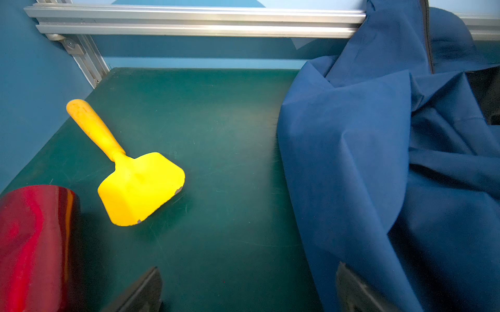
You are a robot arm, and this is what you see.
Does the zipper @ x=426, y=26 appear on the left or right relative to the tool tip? right
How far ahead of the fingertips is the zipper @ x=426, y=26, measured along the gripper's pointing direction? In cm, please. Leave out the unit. 23.1
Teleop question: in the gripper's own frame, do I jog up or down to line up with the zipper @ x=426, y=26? up
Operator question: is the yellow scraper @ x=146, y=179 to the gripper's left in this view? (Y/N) Y.
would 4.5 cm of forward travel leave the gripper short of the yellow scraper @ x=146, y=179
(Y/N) Y.
